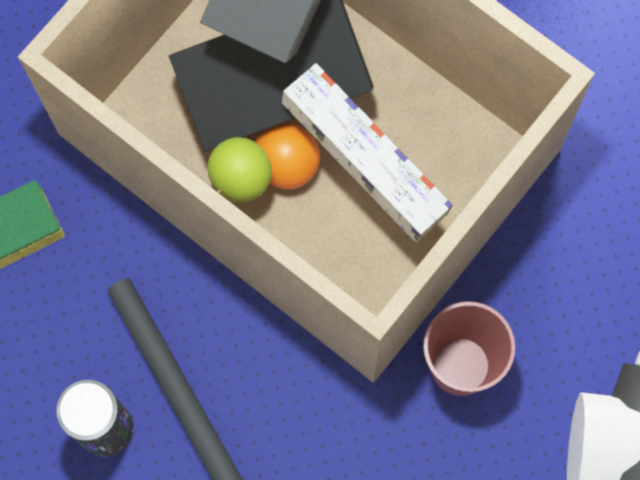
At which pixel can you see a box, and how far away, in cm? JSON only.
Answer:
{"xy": [258, 82], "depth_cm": 155.5}

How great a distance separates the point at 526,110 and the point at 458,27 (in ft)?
0.378

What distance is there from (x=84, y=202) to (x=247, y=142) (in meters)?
0.195

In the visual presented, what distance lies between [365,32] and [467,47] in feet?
0.523

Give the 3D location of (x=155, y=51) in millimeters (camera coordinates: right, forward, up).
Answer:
(-166, 1663, 190)

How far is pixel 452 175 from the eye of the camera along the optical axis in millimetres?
1629

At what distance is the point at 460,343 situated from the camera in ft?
5.205

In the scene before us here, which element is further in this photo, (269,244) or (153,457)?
(153,457)

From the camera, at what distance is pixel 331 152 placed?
1528 mm

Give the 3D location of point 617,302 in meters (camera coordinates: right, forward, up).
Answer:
(0.289, 1.599, -0.061)

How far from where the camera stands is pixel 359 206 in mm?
1622

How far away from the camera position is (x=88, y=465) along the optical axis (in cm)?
156.5

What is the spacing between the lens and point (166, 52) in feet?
5.456

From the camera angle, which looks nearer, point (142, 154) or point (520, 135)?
point (142, 154)

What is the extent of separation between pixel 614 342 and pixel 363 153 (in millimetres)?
315

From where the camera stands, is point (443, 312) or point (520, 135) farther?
point (520, 135)

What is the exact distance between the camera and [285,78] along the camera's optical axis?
5.095 feet

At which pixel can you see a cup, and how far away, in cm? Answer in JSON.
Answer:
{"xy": [468, 348], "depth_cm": 158.5}

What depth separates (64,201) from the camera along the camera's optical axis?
1.629 metres
